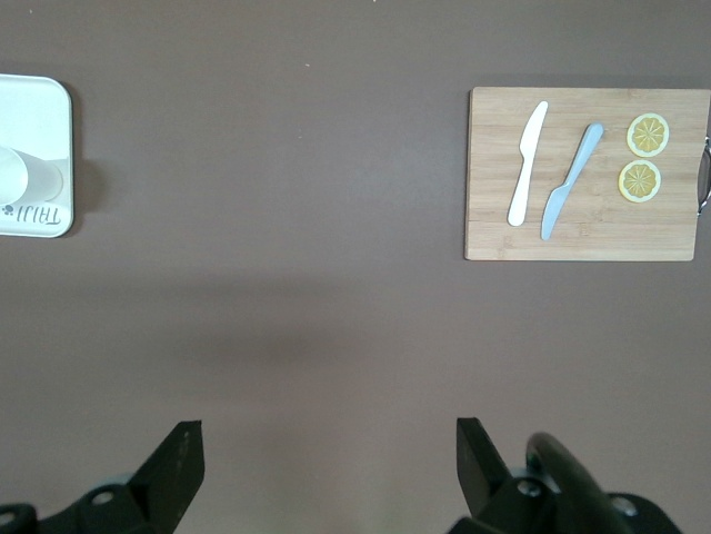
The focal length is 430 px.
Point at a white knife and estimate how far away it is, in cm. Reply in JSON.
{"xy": [531, 132], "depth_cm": 58.8}
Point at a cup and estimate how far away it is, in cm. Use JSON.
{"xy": [30, 180], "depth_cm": 54.0}
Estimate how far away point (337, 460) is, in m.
0.66
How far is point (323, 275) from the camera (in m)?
0.63
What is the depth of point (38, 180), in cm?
55.7
